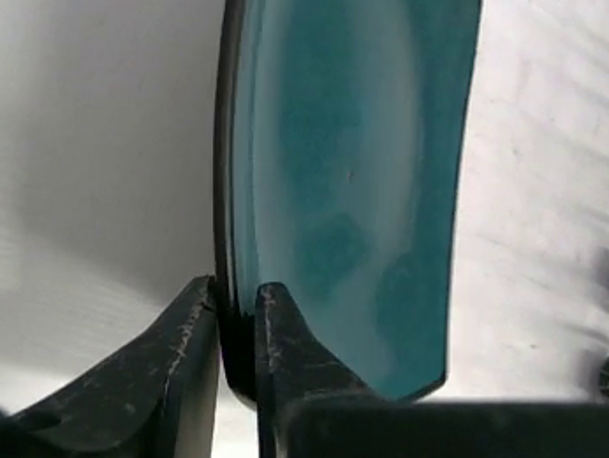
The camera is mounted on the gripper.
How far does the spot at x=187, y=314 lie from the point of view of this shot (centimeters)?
11.8 centimeters.

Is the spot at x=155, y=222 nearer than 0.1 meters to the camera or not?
No.

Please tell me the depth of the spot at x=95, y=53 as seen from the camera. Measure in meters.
0.222 meters.

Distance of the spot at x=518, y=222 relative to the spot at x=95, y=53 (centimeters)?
20.3 centimeters.

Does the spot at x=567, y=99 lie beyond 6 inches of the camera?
Yes.

